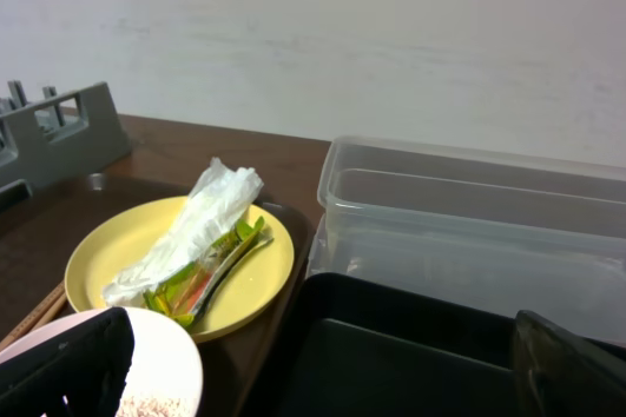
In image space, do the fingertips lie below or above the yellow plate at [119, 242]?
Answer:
below
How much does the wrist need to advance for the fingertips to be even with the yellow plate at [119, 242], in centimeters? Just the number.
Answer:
23.1
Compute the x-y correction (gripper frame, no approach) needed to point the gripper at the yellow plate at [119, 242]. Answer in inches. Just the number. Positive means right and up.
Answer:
[-7.2, -4.2]
